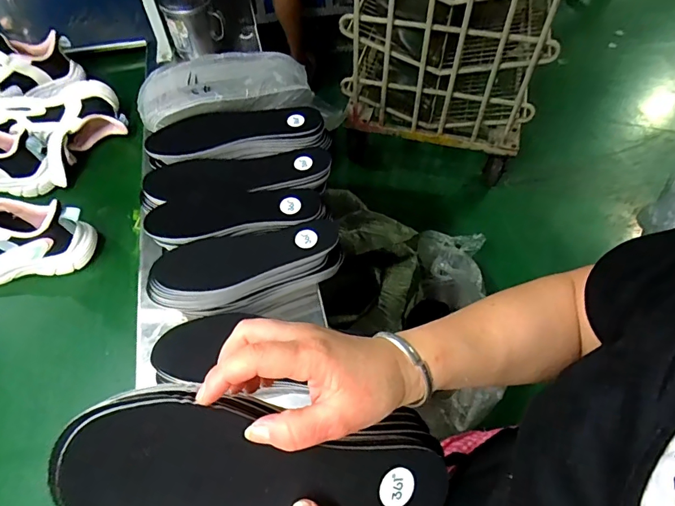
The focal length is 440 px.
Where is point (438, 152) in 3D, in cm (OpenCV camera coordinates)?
(39.4, -39.3, 171.2)

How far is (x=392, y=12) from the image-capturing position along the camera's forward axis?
1325 millimetres

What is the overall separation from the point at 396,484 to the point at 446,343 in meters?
0.102

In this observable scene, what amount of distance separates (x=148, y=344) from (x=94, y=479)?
1.159ft

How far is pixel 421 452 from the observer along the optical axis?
0.306m

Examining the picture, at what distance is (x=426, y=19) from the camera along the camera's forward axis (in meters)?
1.324

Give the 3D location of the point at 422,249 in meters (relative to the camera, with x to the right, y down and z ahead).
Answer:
(0.280, -0.010, 1.435)

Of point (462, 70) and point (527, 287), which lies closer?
point (527, 287)

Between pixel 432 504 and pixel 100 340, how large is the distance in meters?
0.475

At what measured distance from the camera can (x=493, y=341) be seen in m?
0.304

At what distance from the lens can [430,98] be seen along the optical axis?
1541mm

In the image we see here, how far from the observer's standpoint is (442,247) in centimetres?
142.6

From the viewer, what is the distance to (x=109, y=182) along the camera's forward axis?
763mm

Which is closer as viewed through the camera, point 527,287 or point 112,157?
point 527,287

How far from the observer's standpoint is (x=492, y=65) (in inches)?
54.46

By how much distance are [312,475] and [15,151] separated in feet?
2.277

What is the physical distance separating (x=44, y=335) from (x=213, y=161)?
33.3cm

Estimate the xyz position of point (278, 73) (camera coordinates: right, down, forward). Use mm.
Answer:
(-102, -313, 761)

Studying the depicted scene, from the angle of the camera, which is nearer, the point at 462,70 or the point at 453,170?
the point at 462,70

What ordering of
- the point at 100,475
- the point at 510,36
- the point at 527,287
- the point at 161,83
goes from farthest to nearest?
the point at 510,36, the point at 161,83, the point at 527,287, the point at 100,475

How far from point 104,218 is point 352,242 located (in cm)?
60.0

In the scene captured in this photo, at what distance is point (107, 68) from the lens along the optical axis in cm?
104.6

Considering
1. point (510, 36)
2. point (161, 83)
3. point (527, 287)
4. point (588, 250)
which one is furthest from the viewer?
point (588, 250)
